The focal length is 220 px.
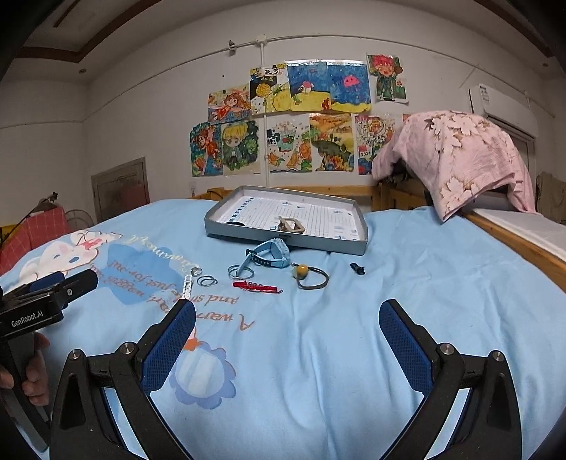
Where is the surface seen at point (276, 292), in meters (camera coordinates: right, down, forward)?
(-0.009, 0.088, 0.302)

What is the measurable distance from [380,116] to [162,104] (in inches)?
61.43

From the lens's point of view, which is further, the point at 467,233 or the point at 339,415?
the point at 467,233

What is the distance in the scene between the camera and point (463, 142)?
17.07 inches

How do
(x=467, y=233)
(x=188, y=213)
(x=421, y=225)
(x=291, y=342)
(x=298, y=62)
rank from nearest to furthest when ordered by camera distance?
(x=291, y=342) < (x=467, y=233) < (x=421, y=225) < (x=188, y=213) < (x=298, y=62)

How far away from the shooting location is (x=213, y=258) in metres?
0.412

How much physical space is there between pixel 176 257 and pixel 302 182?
104.2 centimetres

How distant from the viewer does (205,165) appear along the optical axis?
4.575 feet

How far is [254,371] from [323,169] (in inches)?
49.08

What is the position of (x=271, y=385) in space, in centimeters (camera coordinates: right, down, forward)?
(-1.0, 12.6, 14.7)

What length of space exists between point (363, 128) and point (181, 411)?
141.0 cm

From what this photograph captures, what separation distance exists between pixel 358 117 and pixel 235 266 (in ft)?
3.917

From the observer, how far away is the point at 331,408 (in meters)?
0.126

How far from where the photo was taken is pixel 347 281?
321 millimetres

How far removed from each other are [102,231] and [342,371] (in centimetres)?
62.6

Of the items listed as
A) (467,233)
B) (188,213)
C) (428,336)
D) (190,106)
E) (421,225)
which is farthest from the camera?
(190,106)

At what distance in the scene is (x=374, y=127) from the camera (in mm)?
1148

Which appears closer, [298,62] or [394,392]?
[394,392]

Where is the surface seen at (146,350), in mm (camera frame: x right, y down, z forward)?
(-51, 44, 60)

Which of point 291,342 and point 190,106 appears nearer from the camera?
point 291,342

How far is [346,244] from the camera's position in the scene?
41.7cm

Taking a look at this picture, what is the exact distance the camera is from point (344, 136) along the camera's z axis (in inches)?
47.14

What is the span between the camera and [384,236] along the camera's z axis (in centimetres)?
45.1
